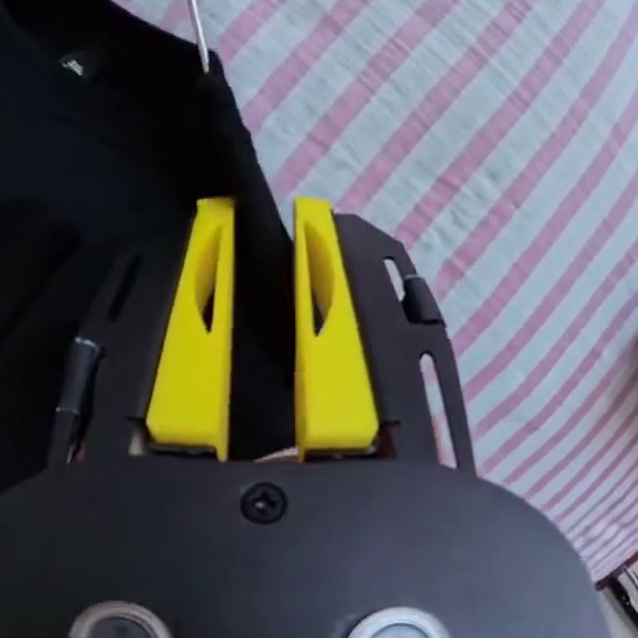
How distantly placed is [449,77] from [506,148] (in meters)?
0.062

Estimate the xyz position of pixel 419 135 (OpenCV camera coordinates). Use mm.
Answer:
(67, -112, 223)

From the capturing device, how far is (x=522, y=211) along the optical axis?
247 millimetres

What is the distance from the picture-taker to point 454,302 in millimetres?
269

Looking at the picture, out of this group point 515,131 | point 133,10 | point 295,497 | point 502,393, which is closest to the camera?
point 295,497

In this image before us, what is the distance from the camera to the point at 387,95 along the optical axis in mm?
212

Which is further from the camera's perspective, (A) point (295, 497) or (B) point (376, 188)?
(B) point (376, 188)

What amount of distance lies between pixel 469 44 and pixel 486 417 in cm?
28.2

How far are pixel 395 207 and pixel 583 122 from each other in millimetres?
163

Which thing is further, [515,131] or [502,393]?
[502,393]

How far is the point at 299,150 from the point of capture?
22.1 cm

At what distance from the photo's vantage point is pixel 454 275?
26.1 centimetres

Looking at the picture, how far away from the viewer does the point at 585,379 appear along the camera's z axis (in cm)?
31.3

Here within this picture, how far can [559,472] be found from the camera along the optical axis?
1.160ft

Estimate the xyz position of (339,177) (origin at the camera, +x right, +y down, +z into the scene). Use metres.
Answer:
(0.014, -0.087, 0.229)

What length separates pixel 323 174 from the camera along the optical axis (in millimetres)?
228

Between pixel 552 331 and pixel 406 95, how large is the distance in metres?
0.213

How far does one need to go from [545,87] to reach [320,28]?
0.539ft

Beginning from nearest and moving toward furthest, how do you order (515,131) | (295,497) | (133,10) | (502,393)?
(295,497) < (133,10) < (515,131) < (502,393)

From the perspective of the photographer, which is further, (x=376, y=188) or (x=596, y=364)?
(x=596, y=364)

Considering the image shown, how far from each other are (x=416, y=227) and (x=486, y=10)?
0.158m

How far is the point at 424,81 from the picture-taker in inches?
8.26

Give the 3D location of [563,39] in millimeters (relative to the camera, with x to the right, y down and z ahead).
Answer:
(188, -183, 201)
